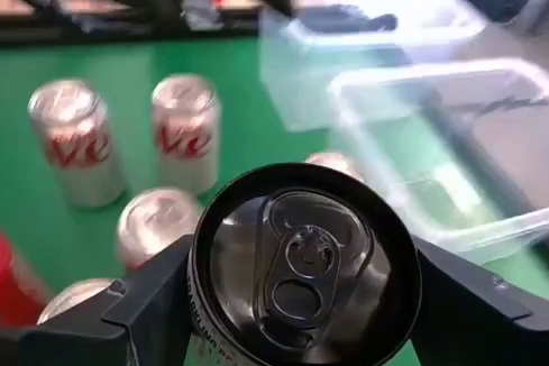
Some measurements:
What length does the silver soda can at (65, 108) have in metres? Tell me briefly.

It's 0.128 m long.

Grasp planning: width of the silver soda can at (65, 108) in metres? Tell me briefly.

About 0.057 m.

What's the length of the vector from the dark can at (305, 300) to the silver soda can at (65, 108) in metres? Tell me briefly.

I'd say 0.300 m.

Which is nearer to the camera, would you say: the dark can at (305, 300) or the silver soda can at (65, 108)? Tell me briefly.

Should be the dark can.

